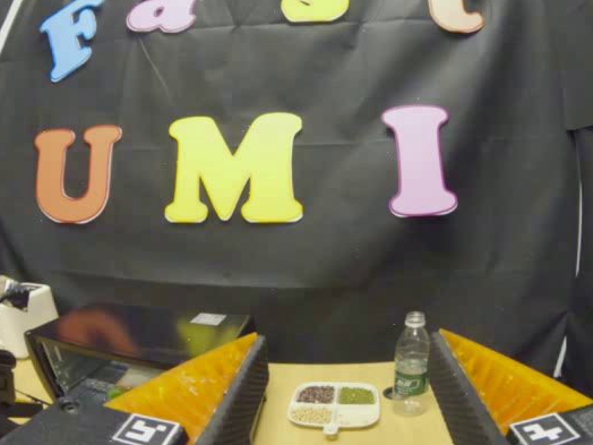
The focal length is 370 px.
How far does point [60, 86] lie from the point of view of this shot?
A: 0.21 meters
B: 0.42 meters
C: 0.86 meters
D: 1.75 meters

C: 0.86 meters

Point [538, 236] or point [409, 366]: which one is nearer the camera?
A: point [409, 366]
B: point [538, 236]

A: point [409, 366]

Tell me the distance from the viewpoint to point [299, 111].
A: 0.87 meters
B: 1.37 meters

A: 0.87 meters

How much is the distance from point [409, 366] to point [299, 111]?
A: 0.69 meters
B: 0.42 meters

A: 0.69 meters

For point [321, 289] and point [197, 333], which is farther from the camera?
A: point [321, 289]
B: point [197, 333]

A: point [321, 289]

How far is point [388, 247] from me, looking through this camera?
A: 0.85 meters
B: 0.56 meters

A: 0.85 meters

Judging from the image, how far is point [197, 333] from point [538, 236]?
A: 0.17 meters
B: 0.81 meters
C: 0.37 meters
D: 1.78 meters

B: 0.81 meters

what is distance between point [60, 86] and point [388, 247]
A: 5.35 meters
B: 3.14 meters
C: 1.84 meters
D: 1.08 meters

D: 1.08 meters

